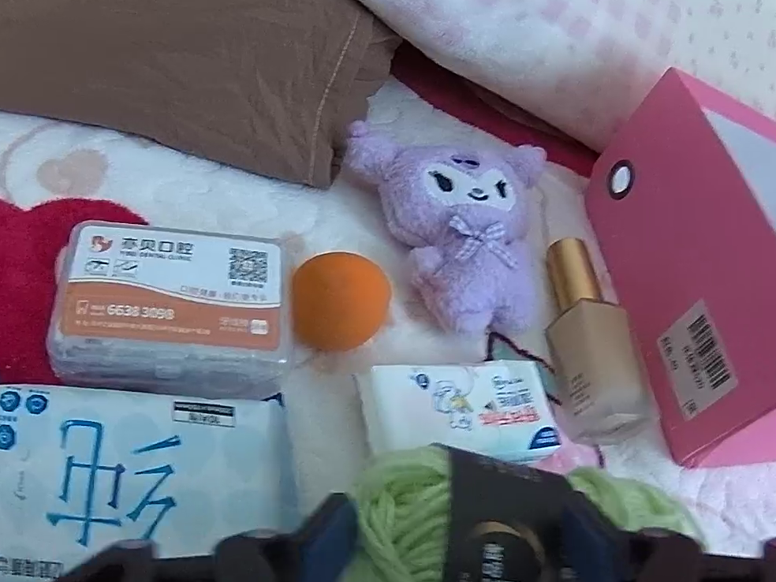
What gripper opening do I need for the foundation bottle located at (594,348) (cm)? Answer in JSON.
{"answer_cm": 4.1}
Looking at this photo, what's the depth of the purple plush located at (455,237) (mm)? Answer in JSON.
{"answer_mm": 262}
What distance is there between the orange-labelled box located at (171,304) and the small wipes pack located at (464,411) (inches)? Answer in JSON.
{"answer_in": 4.6}
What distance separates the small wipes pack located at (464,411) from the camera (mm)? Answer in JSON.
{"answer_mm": 231}
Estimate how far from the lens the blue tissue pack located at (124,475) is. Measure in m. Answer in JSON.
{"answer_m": 0.161}
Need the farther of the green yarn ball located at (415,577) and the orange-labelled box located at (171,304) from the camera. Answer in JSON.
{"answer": "orange-labelled box"}
